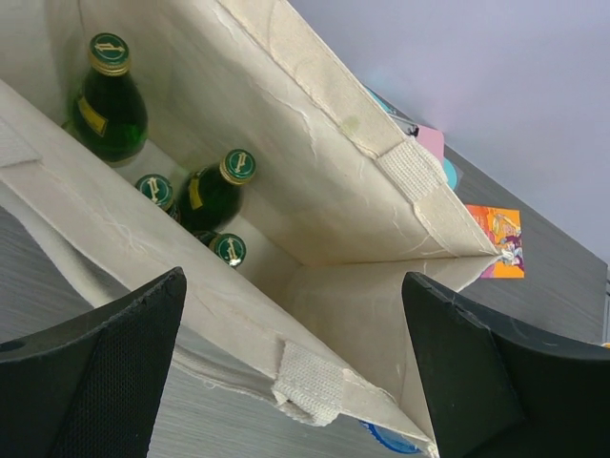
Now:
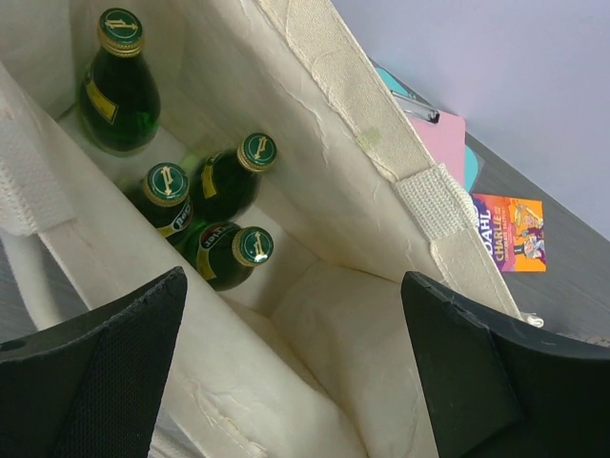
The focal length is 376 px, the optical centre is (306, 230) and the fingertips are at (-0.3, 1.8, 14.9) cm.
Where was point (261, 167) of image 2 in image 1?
[242, 179]
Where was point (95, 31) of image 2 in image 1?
[86, 54]
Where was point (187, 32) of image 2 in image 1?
[174, 59]
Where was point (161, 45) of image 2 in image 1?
[149, 69]
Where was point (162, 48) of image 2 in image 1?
[150, 71]
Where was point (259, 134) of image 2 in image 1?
[239, 149]
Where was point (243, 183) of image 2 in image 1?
[227, 195]
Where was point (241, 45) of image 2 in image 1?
[230, 63]
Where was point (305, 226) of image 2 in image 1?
[290, 229]
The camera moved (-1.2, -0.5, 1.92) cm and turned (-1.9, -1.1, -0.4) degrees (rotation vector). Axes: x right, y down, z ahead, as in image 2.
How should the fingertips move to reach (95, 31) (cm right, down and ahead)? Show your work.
Same point in image 1: (86, 54)
Lens distortion: small
With the camera's turn undone = (86, 54) rotated by (1.9, 1.1, 0.4) degrees = (93, 39)
Disparity in y = 39 - 31 = 8 px, too small to triangulate
Depth by eye: about 26.3 cm
Right of the camera: about -15.0 cm
Down from the camera: about -14.1 cm
From the fingertips = (right, down, depth) - fingertips = (-15.0, -14.1, 26.3) - (-0.3, 1.8, 14.9) = (-14.7, -15.9, 11.4) cm
If I closed now, would that point be between the fingertips? no
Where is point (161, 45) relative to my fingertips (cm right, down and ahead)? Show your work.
Same point in image 1: (149, 69)
Lens distortion: small
With the camera's turn undone = (149, 69) rotated by (1.9, 1.1, 0.4) degrees = (156, 54)
Disparity in y = 54 - 45 = 9 px, too small to triangulate
Depth by eye: about 29.5 cm
Right of the camera: about -11.5 cm
Down from the camera: about -14.8 cm
From the fingertips = (right, down, depth) - fingertips = (-11.5, -14.8, 29.5) - (-0.3, 1.8, 14.9) = (-11.2, -16.6, 14.6) cm
If I closed now, would that point be between the fingertips? no
